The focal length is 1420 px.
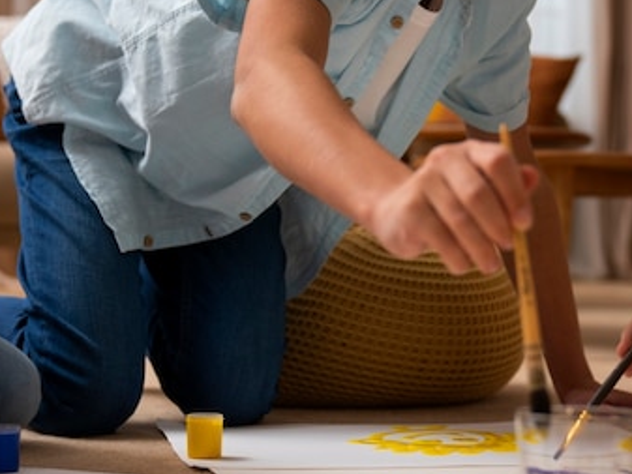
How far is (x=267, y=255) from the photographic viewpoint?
173 centimetres

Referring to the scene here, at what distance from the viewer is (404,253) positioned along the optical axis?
878mm

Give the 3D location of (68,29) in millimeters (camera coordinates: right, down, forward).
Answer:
(-291, -245, 1655)

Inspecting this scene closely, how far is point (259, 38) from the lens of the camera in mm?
1091

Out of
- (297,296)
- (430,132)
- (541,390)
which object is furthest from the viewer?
(430,132)

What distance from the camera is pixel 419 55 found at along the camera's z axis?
62.2 inches

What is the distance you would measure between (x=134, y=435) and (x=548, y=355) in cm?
47

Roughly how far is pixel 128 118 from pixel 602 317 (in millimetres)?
1906

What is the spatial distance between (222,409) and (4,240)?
1523 mm

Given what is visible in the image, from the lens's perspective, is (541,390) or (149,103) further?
(149,103)

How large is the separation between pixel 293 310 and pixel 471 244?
3.25 ft

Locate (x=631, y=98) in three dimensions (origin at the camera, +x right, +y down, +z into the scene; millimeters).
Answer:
(1142, -505, 5233)

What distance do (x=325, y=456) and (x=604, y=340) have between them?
1.41 m

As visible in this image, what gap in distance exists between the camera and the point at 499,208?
2.76 ft

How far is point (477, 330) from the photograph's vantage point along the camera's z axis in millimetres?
1860

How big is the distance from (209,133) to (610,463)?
734mm

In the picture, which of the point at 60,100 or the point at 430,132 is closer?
the point at 60,100

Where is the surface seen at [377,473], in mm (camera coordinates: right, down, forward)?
(55, 213, 1300)

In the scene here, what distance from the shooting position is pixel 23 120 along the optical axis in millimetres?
1738

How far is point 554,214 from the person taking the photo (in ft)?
5.44

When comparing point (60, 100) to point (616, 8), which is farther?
point (616, 8)

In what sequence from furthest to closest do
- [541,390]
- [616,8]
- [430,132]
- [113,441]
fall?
[616,8], [430,132], [113,441], [541,390]

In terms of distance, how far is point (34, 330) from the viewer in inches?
65.4
